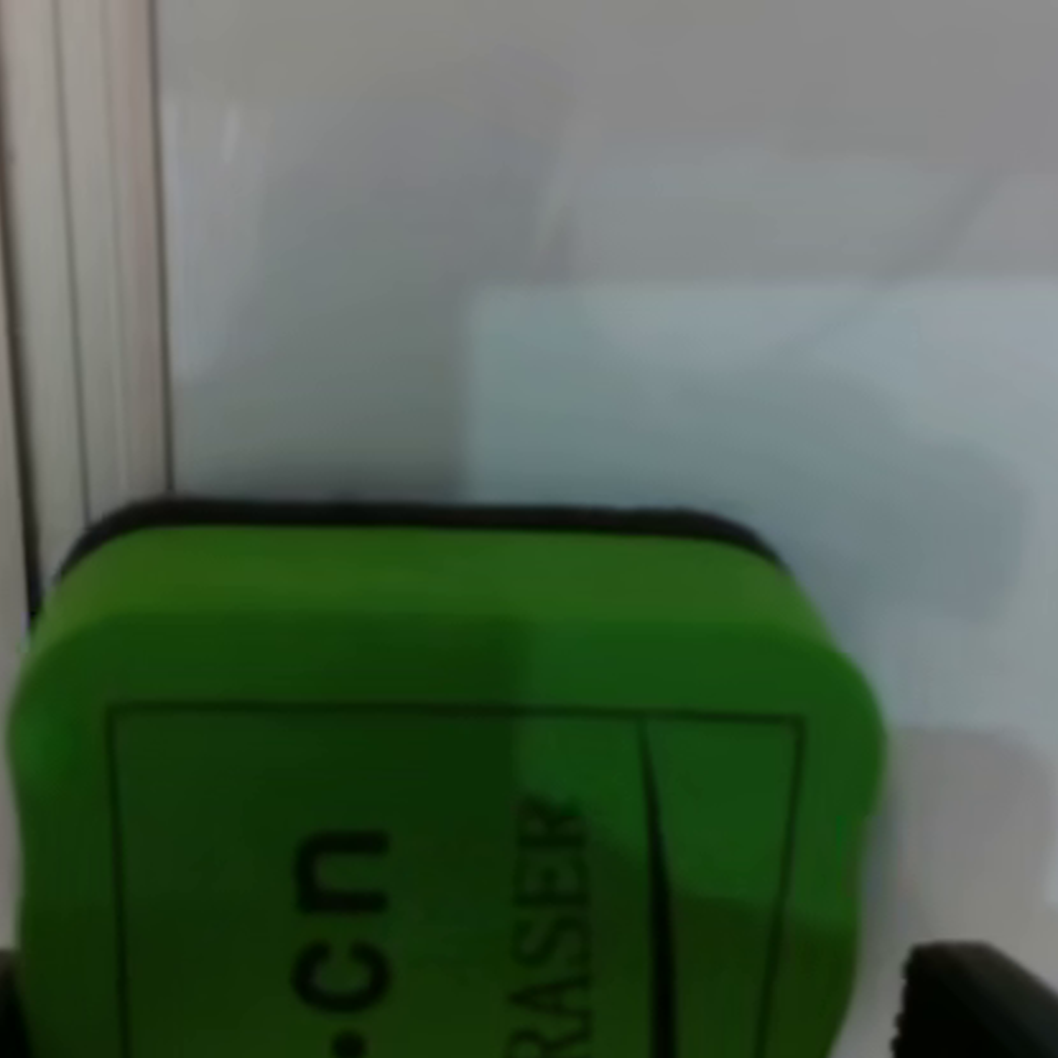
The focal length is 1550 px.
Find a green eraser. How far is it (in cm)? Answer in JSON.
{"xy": [442, 829], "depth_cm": 10.2}
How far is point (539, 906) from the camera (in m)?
0.10
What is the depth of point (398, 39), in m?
0.11
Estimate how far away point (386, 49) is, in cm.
11.3
